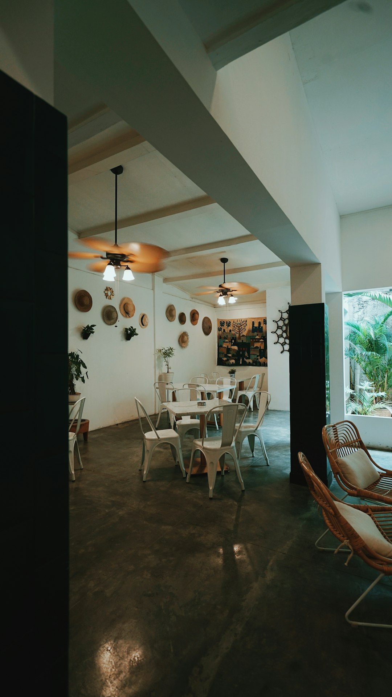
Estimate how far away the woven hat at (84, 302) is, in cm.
562.1
